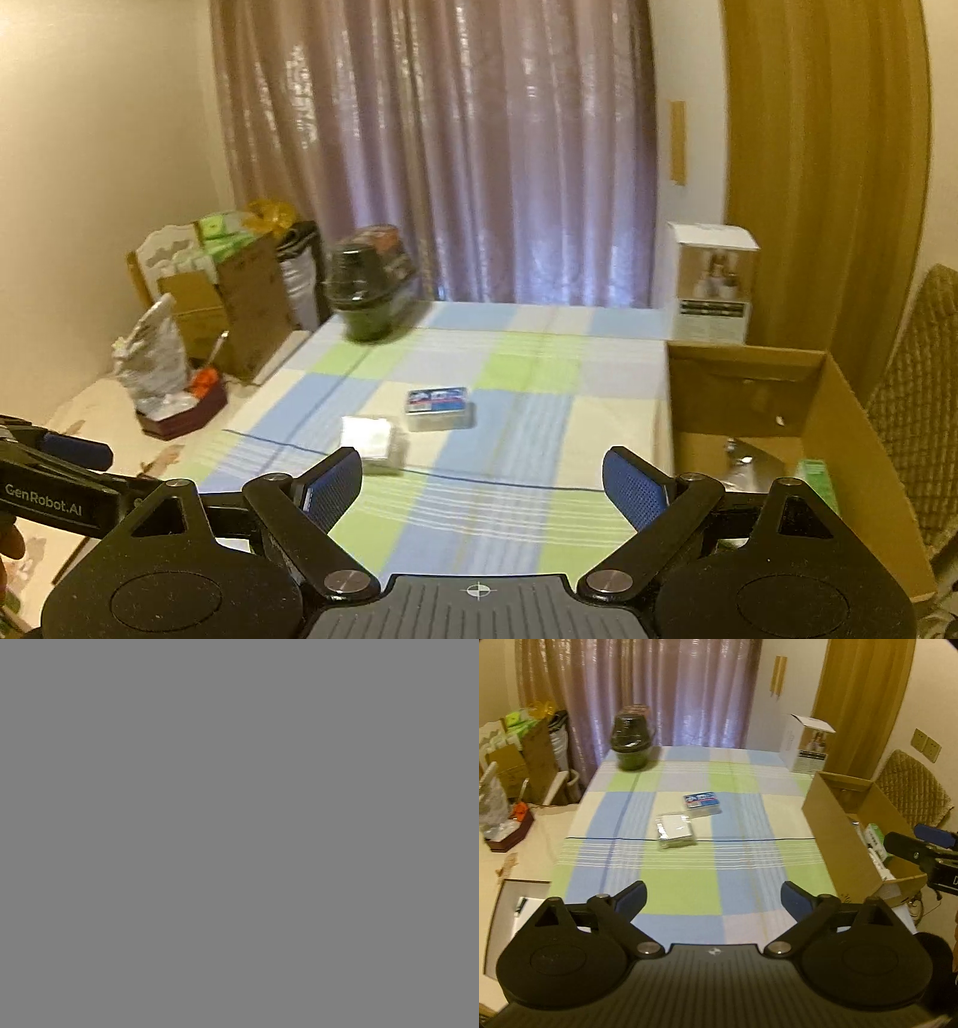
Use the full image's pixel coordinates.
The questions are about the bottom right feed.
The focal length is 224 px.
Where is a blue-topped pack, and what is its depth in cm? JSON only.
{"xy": [702, 805], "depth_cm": 51.5}
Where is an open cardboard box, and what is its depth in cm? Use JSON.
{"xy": [823, 830], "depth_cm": 47.3}
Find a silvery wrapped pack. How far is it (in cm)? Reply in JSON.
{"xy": [675, 831], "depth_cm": 44.9}
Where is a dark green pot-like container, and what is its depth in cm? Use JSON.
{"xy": [630, 742], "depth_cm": 55.6}
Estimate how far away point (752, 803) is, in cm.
58.7
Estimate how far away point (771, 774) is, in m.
0.705
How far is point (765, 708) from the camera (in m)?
1.164
